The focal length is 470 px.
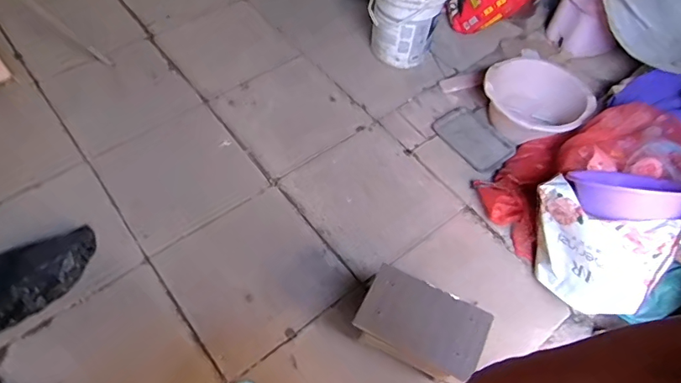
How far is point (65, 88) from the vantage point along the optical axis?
2.066 metres

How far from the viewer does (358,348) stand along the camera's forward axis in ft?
4.870

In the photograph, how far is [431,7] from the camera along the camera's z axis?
1905mm

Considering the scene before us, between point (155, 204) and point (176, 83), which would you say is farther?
point (176, 83)

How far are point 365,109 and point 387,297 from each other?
102.7 centimetres

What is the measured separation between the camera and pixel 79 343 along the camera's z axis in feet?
4.880

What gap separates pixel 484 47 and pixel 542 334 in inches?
61.13

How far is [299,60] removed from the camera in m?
2.202

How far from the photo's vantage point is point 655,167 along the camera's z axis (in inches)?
62.50

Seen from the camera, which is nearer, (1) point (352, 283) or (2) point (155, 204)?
(1) point (352, 283)

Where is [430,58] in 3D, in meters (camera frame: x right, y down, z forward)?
(0.439, -0.650, 2.290)

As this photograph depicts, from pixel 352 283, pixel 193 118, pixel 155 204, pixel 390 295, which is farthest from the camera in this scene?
pixel 193 118

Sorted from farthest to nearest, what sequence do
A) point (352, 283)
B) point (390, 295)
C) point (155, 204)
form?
point (155, 204), point (352, 283), point (390, 295)

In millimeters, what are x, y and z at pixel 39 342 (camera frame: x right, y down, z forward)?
(-926, 463, 1459)

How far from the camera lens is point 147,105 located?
204.1 cm

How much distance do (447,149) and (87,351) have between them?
1.474 metres

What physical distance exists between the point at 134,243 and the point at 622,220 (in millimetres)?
1585

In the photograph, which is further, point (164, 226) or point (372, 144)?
point (372, 144)

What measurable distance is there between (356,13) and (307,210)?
4.019 feet

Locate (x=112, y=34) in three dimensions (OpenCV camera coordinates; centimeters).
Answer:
(-111.8, -76.9, 233.1)

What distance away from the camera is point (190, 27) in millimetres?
2311

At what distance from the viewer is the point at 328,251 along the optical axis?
1666 mm

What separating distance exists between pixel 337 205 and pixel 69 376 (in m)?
1.026
